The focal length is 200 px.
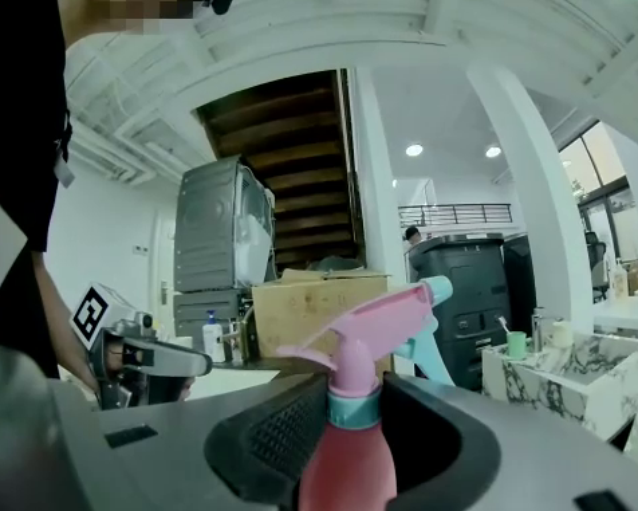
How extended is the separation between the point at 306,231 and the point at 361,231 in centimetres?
74.6

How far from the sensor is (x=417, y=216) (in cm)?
471.7

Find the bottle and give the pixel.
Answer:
(346,487)

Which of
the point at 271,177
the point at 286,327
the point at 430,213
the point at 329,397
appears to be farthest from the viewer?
the point at 430,213

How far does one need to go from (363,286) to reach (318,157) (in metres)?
1.636

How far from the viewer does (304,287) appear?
72.8 centimetres

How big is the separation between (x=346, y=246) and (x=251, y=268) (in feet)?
5.748

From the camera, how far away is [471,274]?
35.41 inches

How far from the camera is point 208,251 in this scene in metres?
1.165

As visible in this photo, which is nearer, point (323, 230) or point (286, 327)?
point (286, 327)

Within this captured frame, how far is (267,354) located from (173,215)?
110.95 inches

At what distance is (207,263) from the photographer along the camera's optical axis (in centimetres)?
115.4

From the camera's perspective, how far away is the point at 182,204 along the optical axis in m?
1.269

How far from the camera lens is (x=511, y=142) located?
2.634ft

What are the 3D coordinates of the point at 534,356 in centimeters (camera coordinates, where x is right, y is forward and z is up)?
(76.0, 42.7, -36.0)

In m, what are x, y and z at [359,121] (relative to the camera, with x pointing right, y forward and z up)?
(0.279, 1.397, 1.038)

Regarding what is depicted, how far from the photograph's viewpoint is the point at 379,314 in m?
0.103

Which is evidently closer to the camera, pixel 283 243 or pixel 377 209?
pixel 377 209
